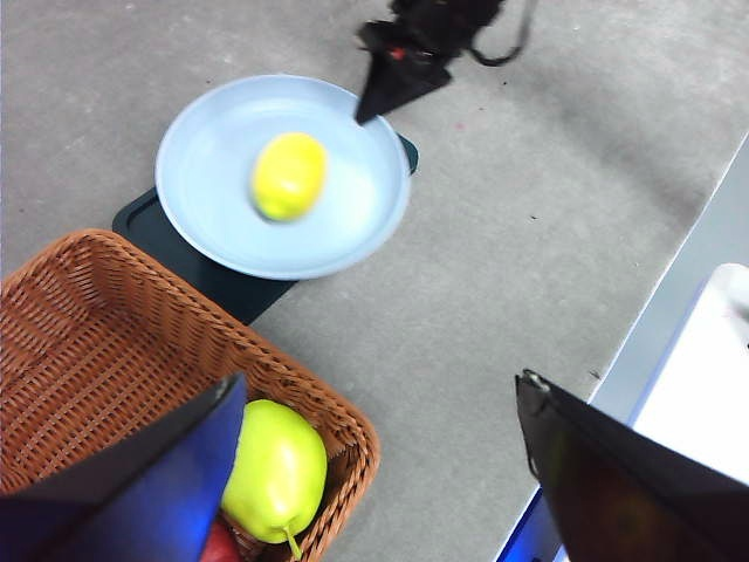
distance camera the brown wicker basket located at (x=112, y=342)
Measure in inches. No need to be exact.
About 17 in

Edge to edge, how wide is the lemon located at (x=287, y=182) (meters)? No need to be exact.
About 0.06 m

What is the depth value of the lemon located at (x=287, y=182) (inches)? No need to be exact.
About 18 in

